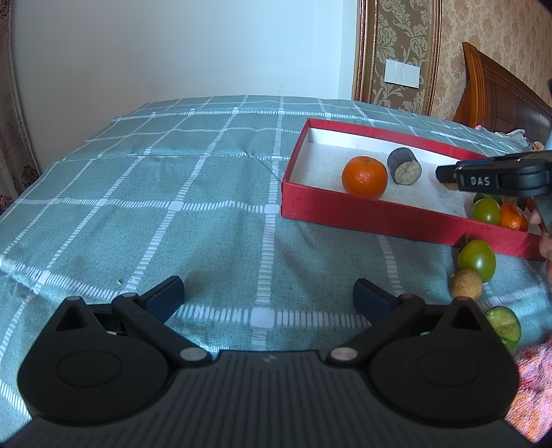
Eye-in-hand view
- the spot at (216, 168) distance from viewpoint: 28.2 cm
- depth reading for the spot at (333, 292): 15.6 cm
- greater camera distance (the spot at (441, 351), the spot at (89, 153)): The spot at (89, 153)
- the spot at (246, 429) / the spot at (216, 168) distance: 26.9 cm
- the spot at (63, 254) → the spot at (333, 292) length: 21.9 cm
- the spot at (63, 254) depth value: 16.8 cm
